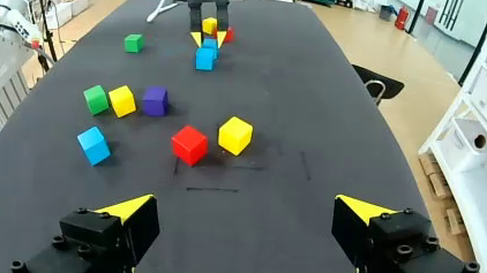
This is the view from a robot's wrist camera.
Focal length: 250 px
<question>Working up from the photo's lower edge, would the purple cube at pixel 156,96 be met later than the red cube at pixel 189,142?</question>
<answer>yes</answer>
<question>Quick one: tapping the red cube at pixel 189,142 to move it nearer the blue cube at pixel 91,139. right or left side, as seen in the image?</question>
<answer>right</answer>
<question>To push the yellow cube at pixel 235,134 closer to the purple cube at pixel 156,96, which way in the camera image should the gripper shove it, right or left?</question>
<answer>left</answer>
<question>Which side edge, right or left, could the blue cube at pixel 91,139 reach with the shorter sideways trip?</question>
<answer>left</answer>
